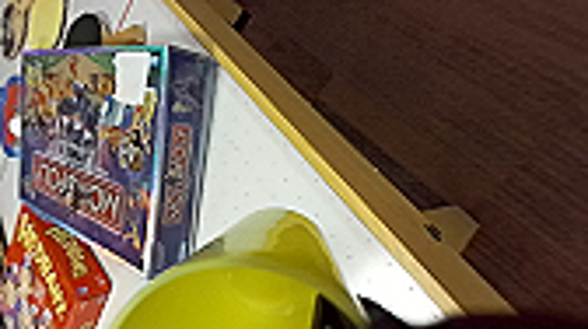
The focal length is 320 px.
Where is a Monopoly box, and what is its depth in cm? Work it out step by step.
Pixel: (117, 110)
Endpoints: (119, 47), (119, 253)
Apparent span = 253 − 47 = 206 px
True span ≈ 25.5 cm
Distance from the camera = focal length × true span / apparent span = 320 × 25.5 / 206 = 39.6 cm
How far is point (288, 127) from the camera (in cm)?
31.3
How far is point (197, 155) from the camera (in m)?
0.385
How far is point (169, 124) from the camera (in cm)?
34.9
